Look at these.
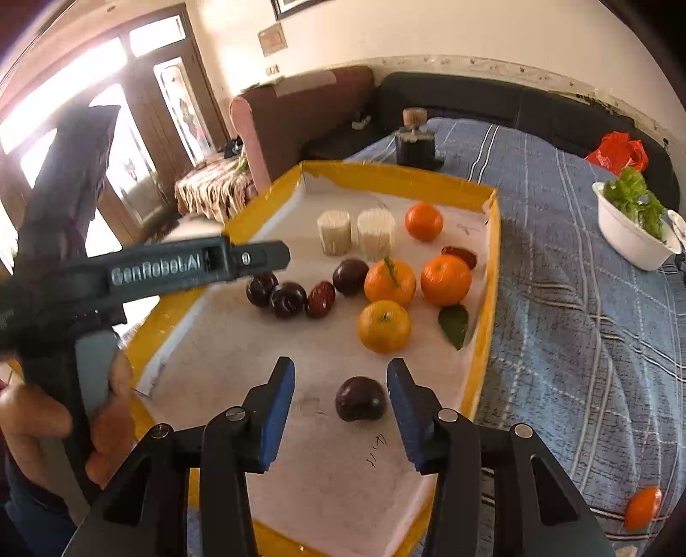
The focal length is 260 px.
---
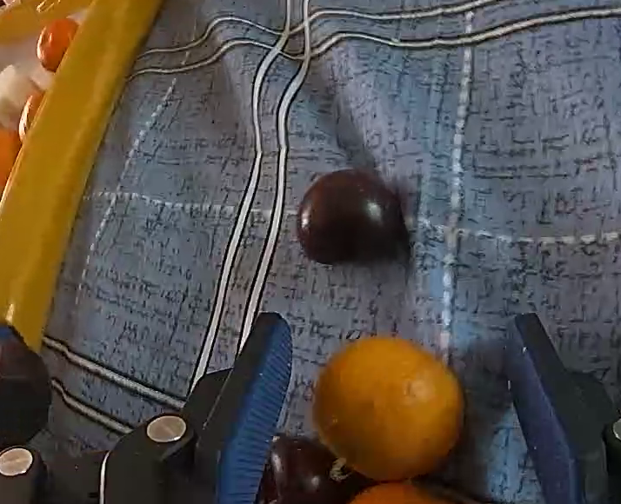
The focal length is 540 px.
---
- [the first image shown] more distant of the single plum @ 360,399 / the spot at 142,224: the spot at 142,224
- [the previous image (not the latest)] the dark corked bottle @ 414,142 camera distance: 30.1 centimeters
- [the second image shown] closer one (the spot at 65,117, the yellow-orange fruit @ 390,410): the yellow-orange fruit @ 390,410
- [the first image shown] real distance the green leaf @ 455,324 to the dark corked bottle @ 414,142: 26.4 centimeters
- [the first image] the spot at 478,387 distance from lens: 10.7 centimeters
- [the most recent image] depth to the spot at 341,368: 11.3 centimeters
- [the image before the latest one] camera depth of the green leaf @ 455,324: 16.8 centimeters
